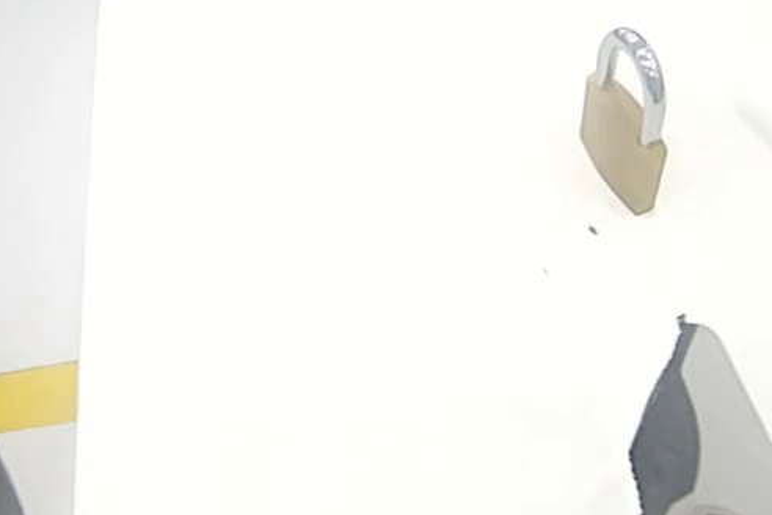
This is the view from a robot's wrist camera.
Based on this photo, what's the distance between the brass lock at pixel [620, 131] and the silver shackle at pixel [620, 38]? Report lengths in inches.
Approximately 1.3 inches.

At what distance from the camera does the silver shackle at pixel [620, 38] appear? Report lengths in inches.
Approximately 9.8 inches.

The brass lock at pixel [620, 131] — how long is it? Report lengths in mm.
Approximately 64 millimetres.

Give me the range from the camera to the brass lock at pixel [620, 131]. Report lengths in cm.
Approximately 26.7 centimetres.

